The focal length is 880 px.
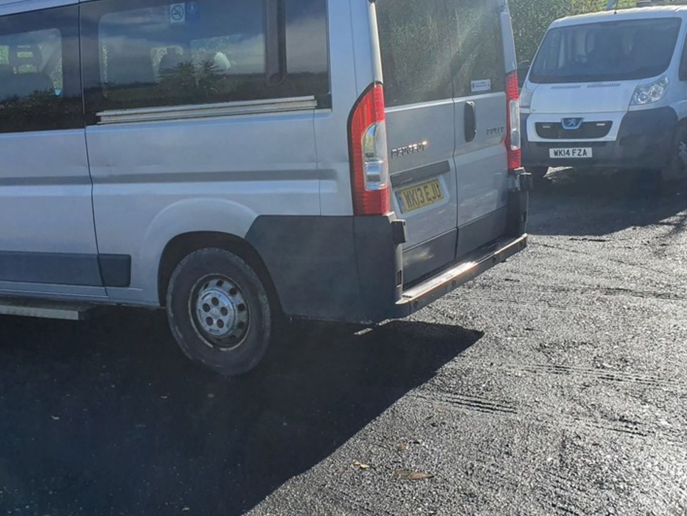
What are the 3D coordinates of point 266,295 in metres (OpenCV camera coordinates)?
(-0.45, 0.21, 5.10)

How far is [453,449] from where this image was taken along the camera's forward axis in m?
4.26

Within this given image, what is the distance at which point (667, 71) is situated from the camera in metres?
10.7

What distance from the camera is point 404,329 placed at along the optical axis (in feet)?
20.1

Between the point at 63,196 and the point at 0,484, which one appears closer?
the point at 0,484

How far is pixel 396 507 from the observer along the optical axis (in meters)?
3.75

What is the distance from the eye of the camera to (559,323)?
611cm

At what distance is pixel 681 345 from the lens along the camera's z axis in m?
5.59

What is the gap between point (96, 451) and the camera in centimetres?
445

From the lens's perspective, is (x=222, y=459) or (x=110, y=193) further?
(x=110, y=193)

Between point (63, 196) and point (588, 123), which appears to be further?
point (588, 123)

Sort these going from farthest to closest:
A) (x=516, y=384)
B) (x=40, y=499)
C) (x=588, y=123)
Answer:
(x=588, y=123) > (x=516, y=384) > (x=40, y=499)

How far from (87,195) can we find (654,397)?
11.5 ft

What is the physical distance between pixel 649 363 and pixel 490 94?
6.58 ft

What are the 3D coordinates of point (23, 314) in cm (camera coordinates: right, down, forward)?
(-223, 39, 600)

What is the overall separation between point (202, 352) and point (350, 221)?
139 cm

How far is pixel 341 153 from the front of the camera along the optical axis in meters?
4.56

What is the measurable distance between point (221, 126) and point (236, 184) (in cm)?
34

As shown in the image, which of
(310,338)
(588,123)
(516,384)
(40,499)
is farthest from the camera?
(588,123)

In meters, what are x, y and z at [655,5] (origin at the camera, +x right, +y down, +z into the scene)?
(4.56, -3.72, 13.17)

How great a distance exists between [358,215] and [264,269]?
0.78 m

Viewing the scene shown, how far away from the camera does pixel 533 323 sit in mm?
6126

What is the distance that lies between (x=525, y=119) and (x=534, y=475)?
7.77 metres
